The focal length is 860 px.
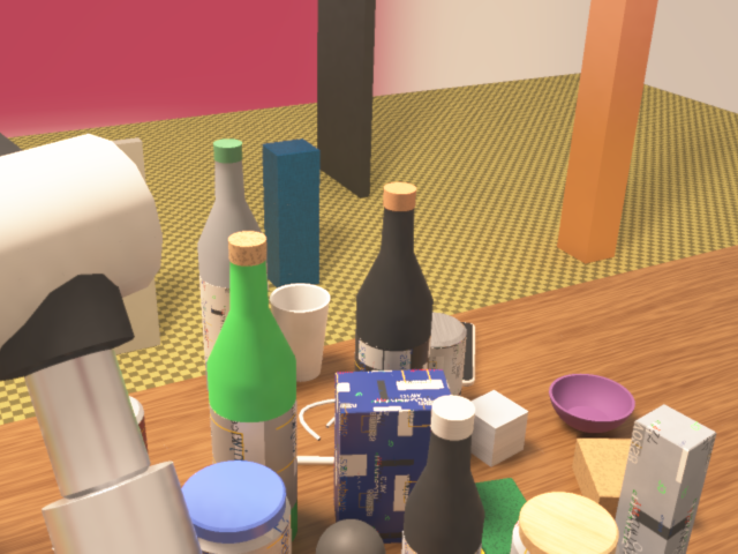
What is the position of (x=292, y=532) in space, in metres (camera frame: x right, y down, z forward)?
(-0.071, 0.238, 0.803)

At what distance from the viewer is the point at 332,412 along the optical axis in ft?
3.260

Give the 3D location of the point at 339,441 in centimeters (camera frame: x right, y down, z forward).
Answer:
(-2.6, 14.4, 75.7)

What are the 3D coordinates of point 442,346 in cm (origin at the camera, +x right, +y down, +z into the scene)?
(7.8, 7.5, 92.6)

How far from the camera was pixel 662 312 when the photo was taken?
4.056 ft

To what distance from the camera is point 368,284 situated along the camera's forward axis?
32.73 inches

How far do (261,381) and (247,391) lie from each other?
1.4cm

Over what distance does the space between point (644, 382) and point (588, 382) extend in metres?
0.096

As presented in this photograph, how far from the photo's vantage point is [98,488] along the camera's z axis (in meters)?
0.458

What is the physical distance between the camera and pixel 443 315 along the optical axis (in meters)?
0.980

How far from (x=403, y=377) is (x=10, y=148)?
415 mm

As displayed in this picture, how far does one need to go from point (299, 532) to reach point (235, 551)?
187 millimetres

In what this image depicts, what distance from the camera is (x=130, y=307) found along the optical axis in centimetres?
279.6

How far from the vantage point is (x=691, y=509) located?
0.673 m

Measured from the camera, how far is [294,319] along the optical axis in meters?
0.999

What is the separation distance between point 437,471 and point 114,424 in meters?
0.248

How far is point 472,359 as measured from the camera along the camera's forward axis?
1.091 meters

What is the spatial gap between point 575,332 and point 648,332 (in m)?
0.100
